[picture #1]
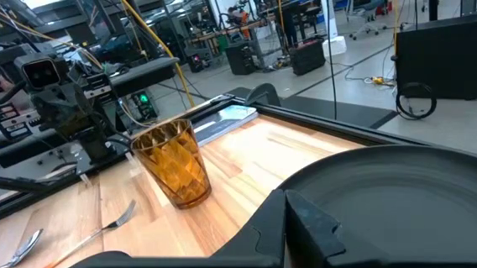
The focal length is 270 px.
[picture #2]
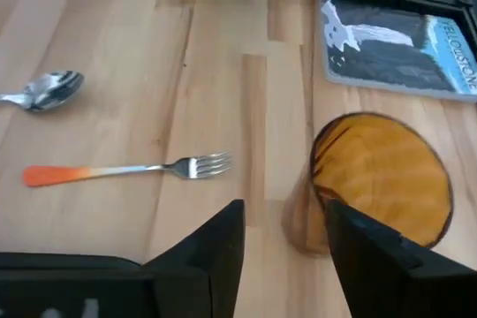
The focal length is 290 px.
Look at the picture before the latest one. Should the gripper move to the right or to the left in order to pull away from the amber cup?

right

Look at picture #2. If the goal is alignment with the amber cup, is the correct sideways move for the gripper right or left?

right

